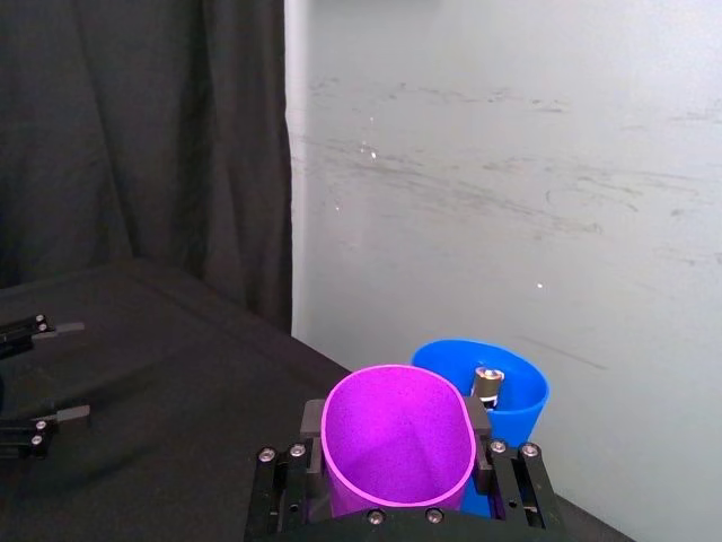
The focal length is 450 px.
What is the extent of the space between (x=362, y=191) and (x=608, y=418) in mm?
523

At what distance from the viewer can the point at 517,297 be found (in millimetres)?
656

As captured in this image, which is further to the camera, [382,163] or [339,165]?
[339,165]

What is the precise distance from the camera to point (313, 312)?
39.46 inches

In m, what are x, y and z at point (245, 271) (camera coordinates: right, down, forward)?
(-0.233, 0.000, 0.905)

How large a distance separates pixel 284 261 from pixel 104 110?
40.8 centimetres

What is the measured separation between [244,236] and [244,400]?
487mm

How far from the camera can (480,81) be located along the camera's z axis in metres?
0.60

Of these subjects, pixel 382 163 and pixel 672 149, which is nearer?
pixel 672 149

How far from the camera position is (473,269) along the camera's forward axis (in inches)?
27.31

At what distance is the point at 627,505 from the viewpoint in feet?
2.08

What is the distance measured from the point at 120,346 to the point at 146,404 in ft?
0.41

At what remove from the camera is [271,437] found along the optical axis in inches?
16.08

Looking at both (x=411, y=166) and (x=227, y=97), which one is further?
(x=227, y=97)

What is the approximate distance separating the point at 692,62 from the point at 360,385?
51.3cm

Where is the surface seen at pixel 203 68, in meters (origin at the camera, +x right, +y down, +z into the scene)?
(-0.260, -0.338, 0.733)

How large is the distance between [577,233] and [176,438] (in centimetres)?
52.0

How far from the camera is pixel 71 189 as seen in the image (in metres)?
0.68

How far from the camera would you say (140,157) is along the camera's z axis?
72.5 cm

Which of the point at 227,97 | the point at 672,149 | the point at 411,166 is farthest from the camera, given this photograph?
the point at 227,97

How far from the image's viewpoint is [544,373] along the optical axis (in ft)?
2.17

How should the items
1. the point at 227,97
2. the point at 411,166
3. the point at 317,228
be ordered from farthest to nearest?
the point at 317,228
the point at 227,97
the point at 411,166

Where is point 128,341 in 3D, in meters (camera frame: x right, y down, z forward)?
(-0.285, 0.086, 0.543)
